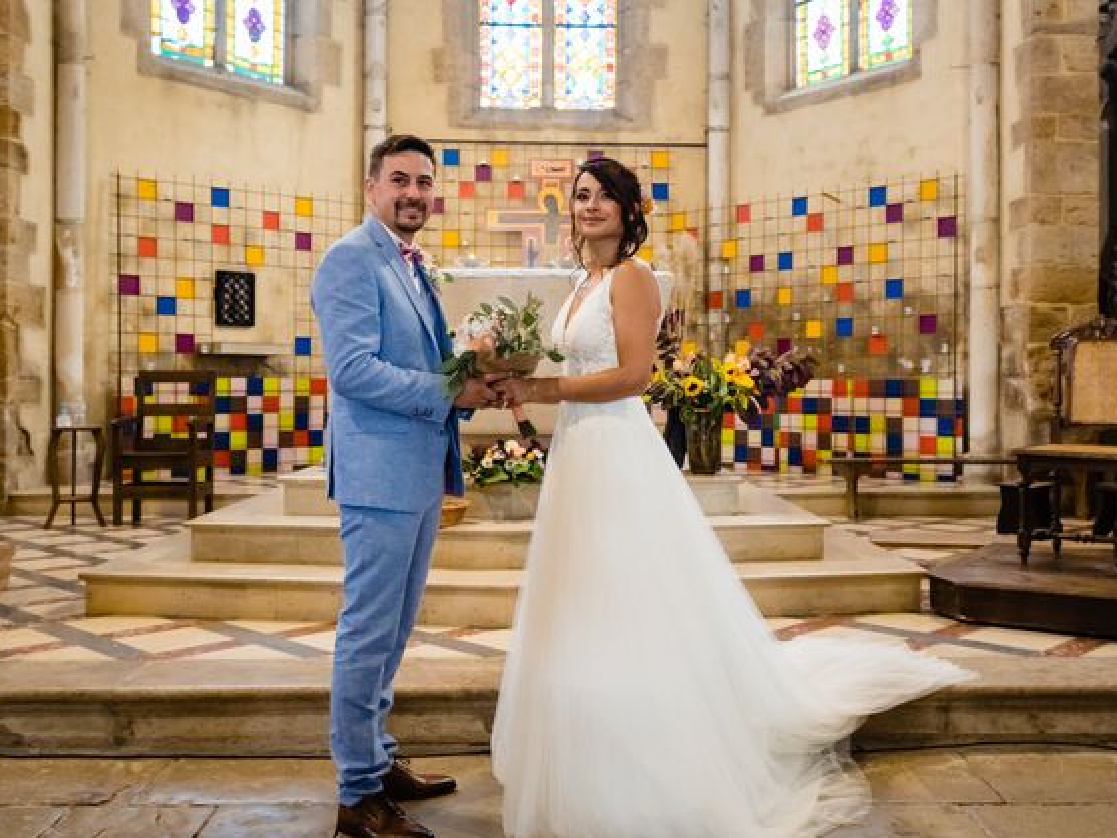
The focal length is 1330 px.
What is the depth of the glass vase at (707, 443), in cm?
622.7
